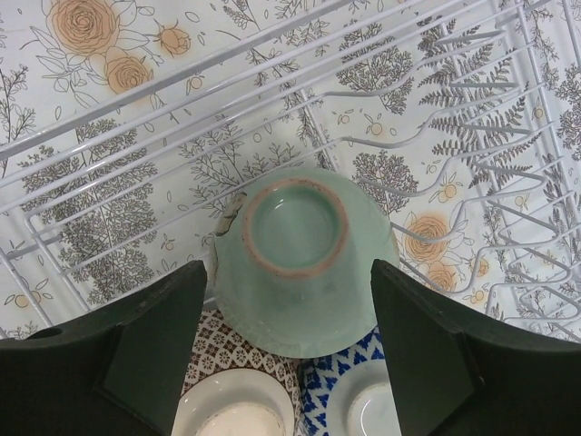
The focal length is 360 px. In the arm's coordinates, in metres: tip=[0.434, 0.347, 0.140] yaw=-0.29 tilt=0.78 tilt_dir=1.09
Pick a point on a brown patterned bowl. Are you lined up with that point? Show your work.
Brown patterned bowl: pixel (239, 386)
Going straight down, the gripper lands at: (280, 258)
Error right in the picture ≈ -0.020 m
Error up in the picture ≈ -0.072 m
Picture right, in the arm's axes = (cos(yaw), sin(yaw)) = (cos(-0.29), sin(-0.29)) = (0.958, -0.286)
Picture up, in the arm's axes = (-sin(yaw), cos(yaw)) = (0.286, 0.958)
Move = error right × picture right + error up × picture up = -0.020 × (0.958, -0.286) + (-0.072) × (0.286, 0.958) = (-0.040, -0.063) m
Target = tip + move = (0.434, 0.347) + (-0.040, -0.063) = (0.394, 0.284) m
Distance to move = √((-0.040)² + (-0.063)²) = 0.075 m
Lined up (within 0.02 m)? 0.075 ≥ 0.02, so no
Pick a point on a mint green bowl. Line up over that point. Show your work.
Mint green bowl: pixel (300, 238)
Going straight down, the gripper lands at: (280, 258)
Error right in the picture ≈ 0.010 m
Error up in the picture ≈ 0.008 m
Picture right, in the arm's axes = (cos(yaw), sin(yaw)) = (cos(-0.29), sin(-0.29)) = (0.958, -0.286)
Picture up, in the arm's axes = (-sin(yaw), cos(yaw)) = (0.286, 0.958)
Move = error right × picture right + error up × picture up = 0.010 × (0.958, -0.286) + 0.008 × (0.286, 0.958) = (0.012, 0.005) m
Target = tip + move = (0.434, 0.347) + (0.012, 0.005) = (0.446, 0.352) m
Distance to move = √(0.012² + 0.005²) = 0.013 m
Lined up before moving (within 0.02 m)? 0.013 < 0.02, so yes
